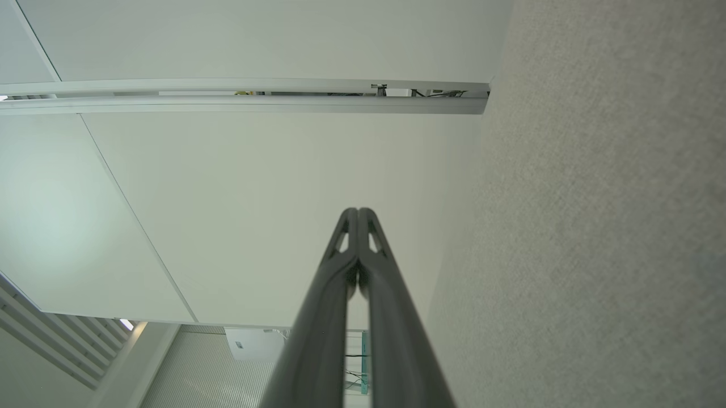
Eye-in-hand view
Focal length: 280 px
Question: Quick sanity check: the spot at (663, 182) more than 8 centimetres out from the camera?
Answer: Yes.

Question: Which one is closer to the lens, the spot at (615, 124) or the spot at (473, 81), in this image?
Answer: The spot at (615, 124).

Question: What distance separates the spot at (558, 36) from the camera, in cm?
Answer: 20.0 centimetres.

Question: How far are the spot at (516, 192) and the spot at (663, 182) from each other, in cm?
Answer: 13.3 centimetres.

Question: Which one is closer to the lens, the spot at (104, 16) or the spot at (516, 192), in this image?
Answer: The spot at (516, 192).

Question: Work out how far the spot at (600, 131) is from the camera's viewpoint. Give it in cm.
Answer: 15.9 centimetres.

